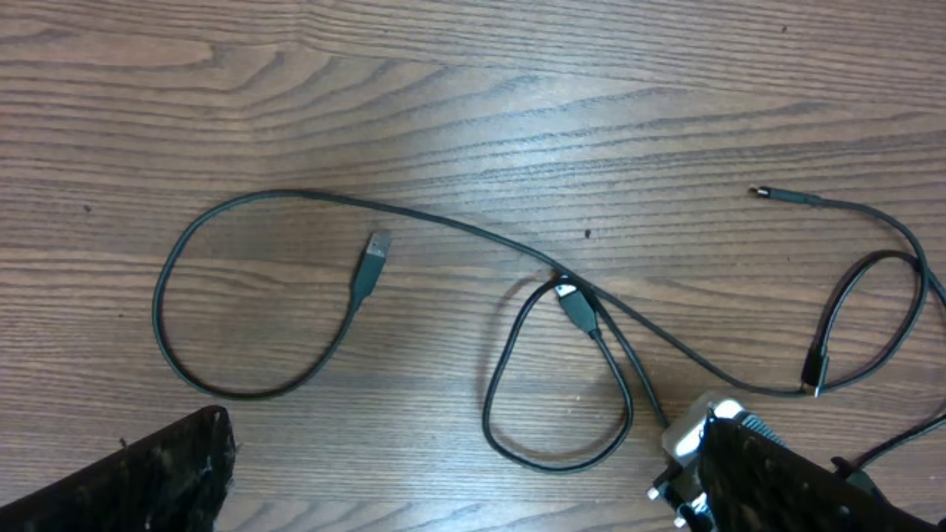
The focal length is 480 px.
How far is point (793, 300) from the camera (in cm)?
32.6
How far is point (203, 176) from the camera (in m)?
0.279
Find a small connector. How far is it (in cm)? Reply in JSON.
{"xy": [572, 300], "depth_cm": 30.4}
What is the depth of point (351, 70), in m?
0.277
